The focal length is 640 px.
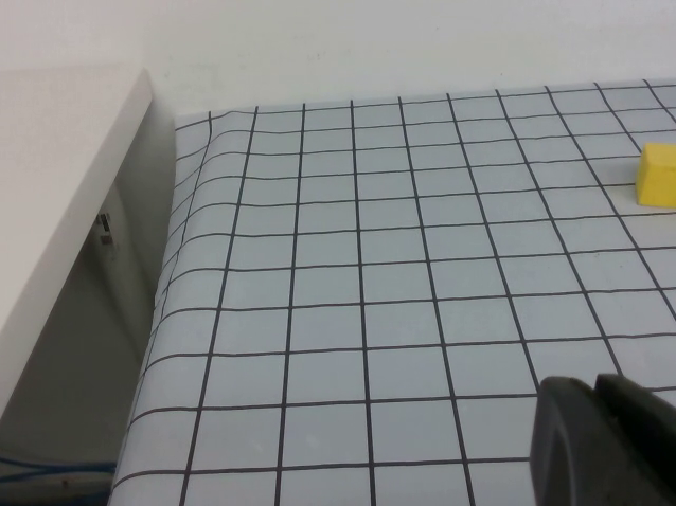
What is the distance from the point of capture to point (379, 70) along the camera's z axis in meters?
0.665

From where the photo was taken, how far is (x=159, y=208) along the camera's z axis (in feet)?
2.523

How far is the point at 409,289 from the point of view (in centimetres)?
45.2

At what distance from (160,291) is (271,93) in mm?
279

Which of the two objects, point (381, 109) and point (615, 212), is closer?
point (615, 212)

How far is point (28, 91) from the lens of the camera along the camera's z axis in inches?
24.53

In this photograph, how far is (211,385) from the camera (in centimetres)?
39.3

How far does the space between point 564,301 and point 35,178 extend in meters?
0.399

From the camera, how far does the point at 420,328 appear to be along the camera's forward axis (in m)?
0.422

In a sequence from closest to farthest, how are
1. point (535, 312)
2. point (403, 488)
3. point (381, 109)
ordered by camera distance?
point (403, 488) → point (535, 312) → point (381, 109)

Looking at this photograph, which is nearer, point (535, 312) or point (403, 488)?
point (403, 488)

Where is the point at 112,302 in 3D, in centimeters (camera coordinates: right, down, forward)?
(-26.6, 5.9, 76.8)

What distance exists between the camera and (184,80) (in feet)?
2.191

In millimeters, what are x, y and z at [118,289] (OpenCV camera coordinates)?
(-256, 43, 755)

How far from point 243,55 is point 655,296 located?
0.440 metres

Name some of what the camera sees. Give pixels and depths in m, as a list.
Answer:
- white ledge (52, 200): 0.474 m

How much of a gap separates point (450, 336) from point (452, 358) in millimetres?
19

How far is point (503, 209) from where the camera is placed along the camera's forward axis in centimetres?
52.2
